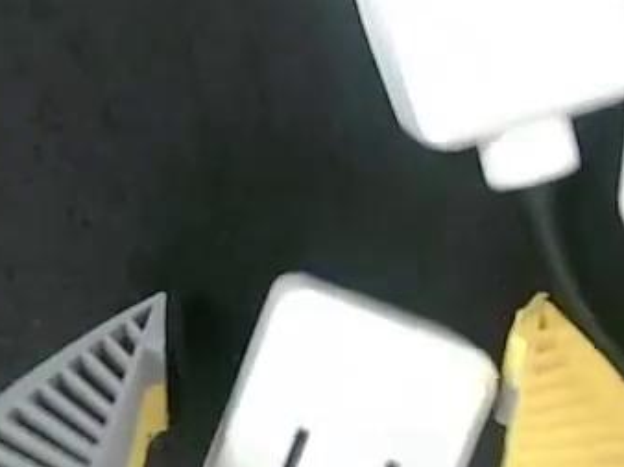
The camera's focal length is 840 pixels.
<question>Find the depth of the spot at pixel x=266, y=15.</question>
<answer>About 4 inches</answer>
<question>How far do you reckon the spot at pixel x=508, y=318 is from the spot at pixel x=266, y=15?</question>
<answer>About 2 inches</answer>
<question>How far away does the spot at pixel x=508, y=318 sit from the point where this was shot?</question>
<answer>About 5 inches</answer>
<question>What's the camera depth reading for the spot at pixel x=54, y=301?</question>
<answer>About 4 inches</answer>
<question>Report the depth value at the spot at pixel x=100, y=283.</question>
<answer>About 4 inches</answer>
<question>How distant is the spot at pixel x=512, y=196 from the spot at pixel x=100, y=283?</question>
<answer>About 2 inches</answer>
